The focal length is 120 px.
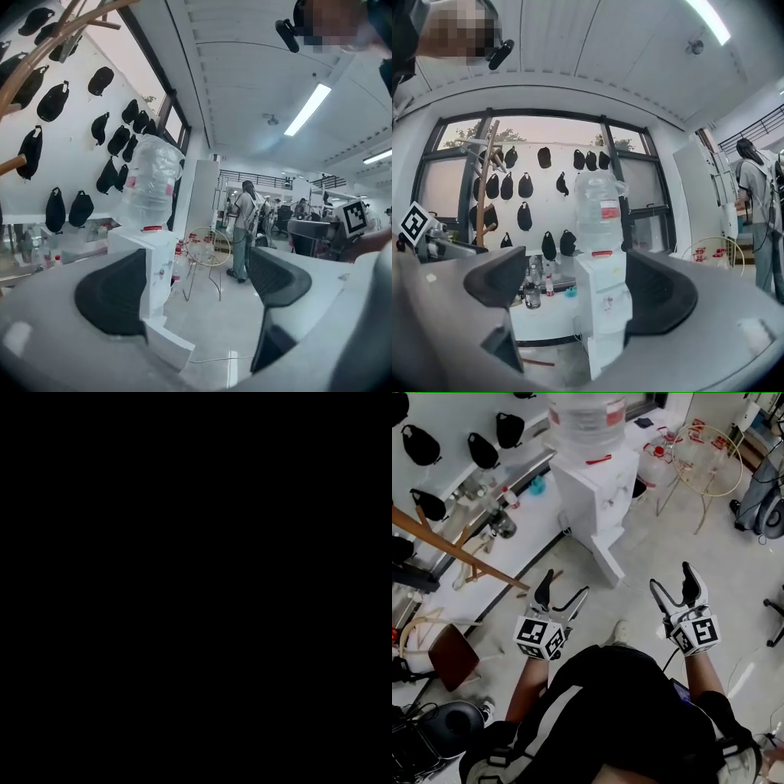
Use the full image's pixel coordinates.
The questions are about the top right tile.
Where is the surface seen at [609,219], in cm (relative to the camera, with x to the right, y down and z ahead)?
(11.5, 12.2, 59.8)

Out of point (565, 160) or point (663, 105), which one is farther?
point (663, 105)

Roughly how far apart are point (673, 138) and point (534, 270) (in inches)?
110.74

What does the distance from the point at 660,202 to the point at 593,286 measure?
163.1 cm

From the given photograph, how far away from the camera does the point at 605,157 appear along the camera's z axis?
1474mm

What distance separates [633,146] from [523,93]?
1.83m

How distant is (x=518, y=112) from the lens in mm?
1201

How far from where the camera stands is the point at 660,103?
1685 mm

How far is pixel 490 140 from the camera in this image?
49.1 cm

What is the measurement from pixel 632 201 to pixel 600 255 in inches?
40.48

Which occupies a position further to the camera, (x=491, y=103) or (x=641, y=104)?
(x=641, y=104)

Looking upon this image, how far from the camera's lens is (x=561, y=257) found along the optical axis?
1065 millimetres

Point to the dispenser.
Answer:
(603, 307)

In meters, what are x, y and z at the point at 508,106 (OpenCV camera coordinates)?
(-1.073, -1.251, 1.121)

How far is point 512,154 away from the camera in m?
1.08

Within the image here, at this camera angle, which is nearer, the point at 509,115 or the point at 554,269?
the point at 554,269

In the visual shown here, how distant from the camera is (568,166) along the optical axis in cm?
129.6

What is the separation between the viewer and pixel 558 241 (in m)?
1.08
